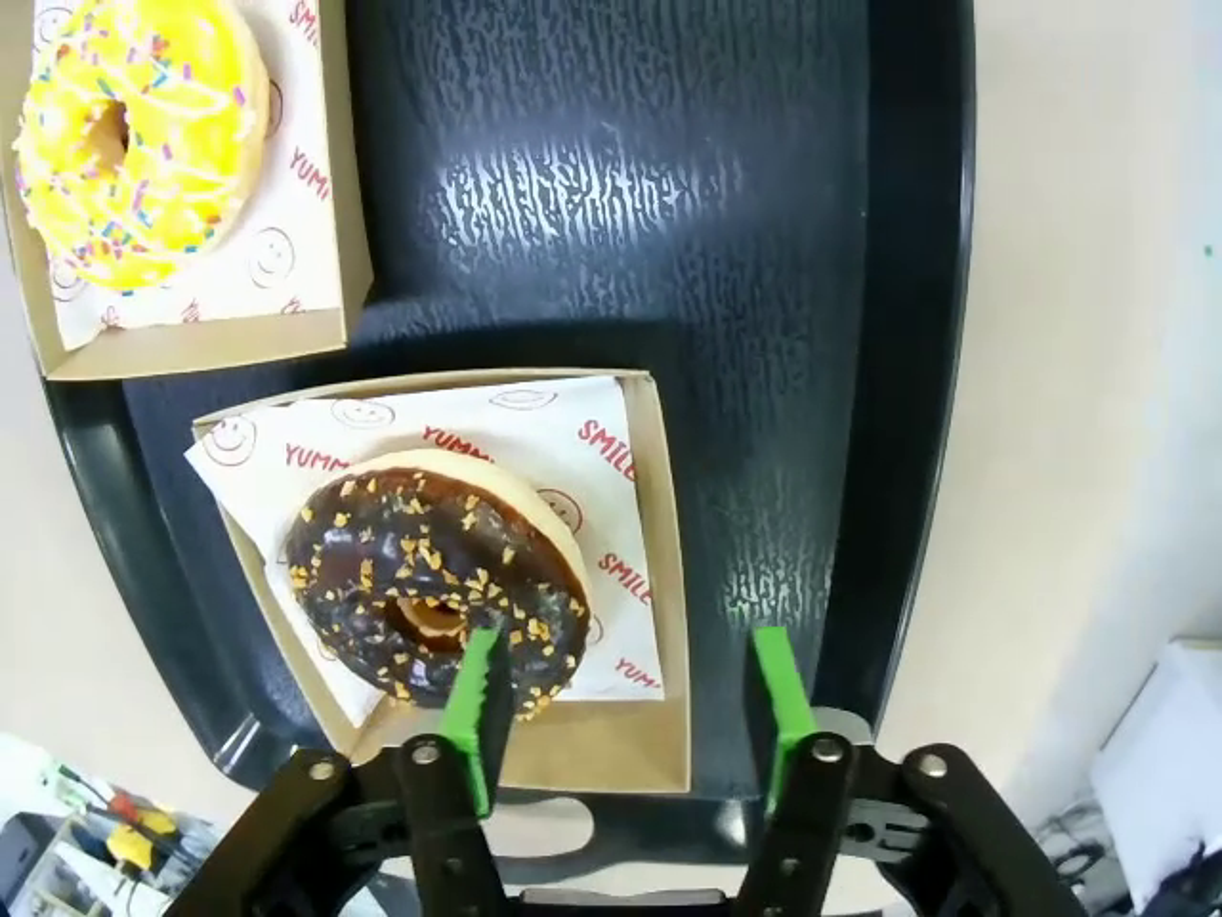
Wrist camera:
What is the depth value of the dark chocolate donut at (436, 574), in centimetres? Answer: Looks like 16.1 centimetres.
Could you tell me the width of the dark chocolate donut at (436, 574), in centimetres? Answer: It measures about 8.2 centimetres.
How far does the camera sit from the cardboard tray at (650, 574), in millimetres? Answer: 188 millimetres.
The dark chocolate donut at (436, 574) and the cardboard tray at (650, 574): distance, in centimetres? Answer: It comes to 5.9 centimetres.
